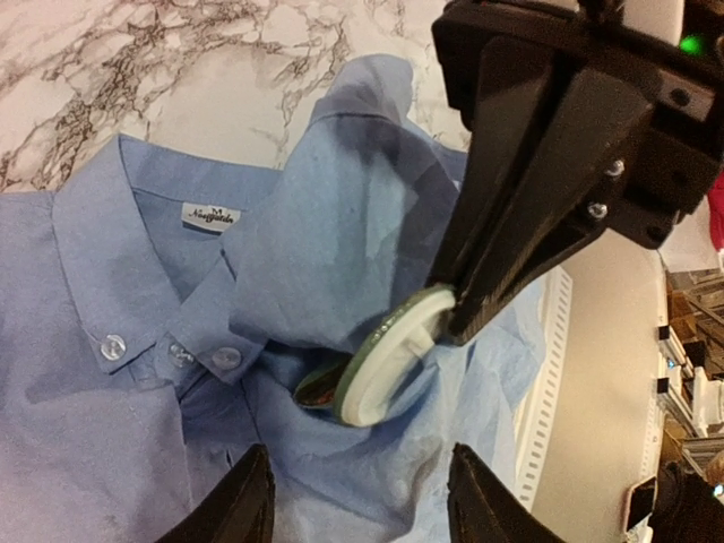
Question: please estimate depth for the spot at pixel [674, 351]
Answer: 0.591 m

Question: which is nearer, the spot at pixel [627, 194] or the brooch
Answer: the brooch

